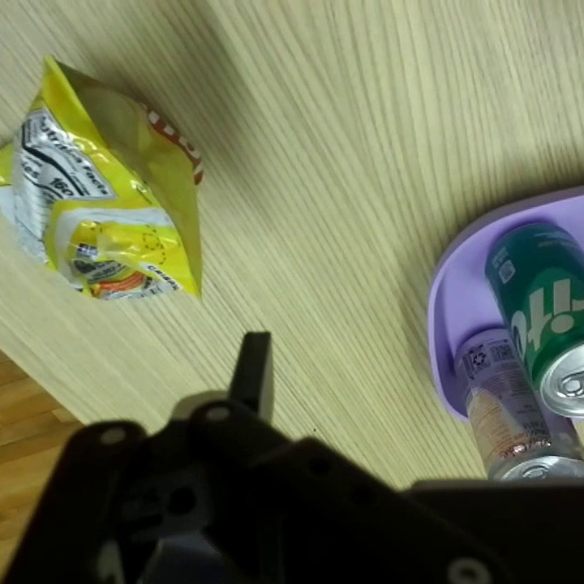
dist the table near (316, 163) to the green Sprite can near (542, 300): 0.140 meters
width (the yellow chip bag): 0.097 meters
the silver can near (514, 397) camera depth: 0.355 meters
